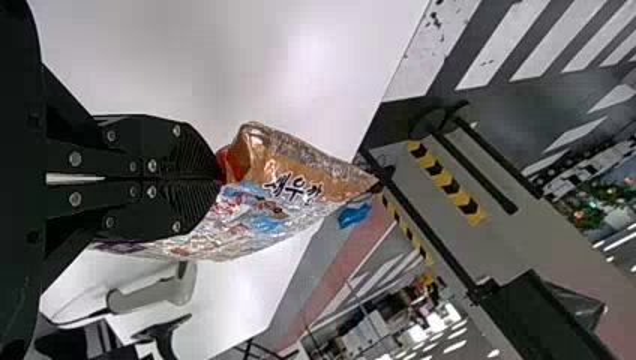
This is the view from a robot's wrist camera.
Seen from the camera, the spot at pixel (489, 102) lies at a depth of 2.87m.
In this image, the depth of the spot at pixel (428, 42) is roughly 1.78m.
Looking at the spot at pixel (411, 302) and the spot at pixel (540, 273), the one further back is the spot at pixel (411, 302).
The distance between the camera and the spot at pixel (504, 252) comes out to 2.17m.
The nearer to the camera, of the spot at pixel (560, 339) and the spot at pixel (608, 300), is the spot at pixel (560, 339).
